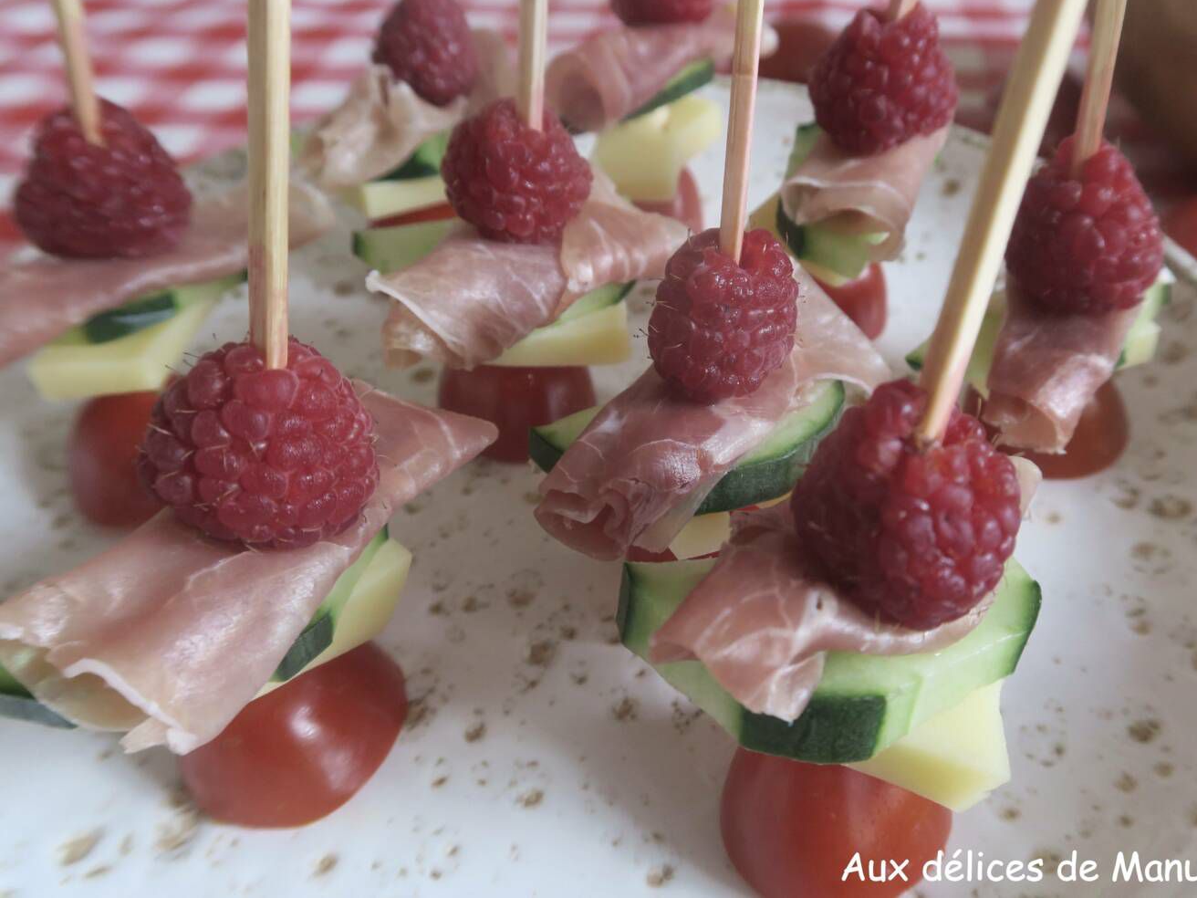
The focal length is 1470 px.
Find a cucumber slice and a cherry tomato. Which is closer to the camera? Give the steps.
Cucumber slice: at (848, 679), depth ≈ 12.9 cm
Cherry tomato: at (301, 744), depth ≈ 15.0 cm
Depths: 12.9 < 15.0
Closer: cucumber slice
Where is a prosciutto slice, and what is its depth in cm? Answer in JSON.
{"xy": [785, 617], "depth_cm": 12.7}
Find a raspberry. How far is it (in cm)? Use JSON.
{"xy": [909, 510], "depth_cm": 12.0}
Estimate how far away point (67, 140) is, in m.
0.168
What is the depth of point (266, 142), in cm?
12.6
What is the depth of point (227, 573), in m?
0.138
